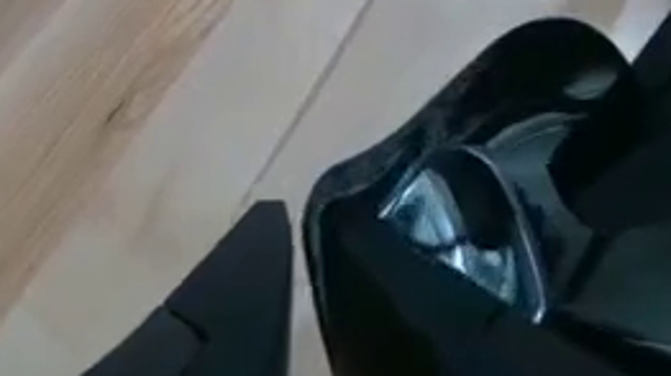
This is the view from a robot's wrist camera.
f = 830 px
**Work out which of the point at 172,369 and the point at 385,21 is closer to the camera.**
the point at 172,369

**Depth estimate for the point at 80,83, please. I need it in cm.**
~24.0 centimeters

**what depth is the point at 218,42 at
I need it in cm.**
~27.6 centimeters

